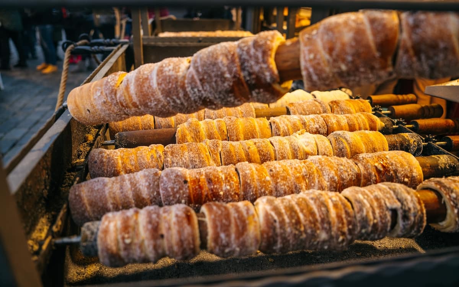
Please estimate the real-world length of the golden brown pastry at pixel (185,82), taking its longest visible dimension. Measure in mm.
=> About 244 millimeters
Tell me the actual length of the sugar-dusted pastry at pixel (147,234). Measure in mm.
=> About 112 millimeters
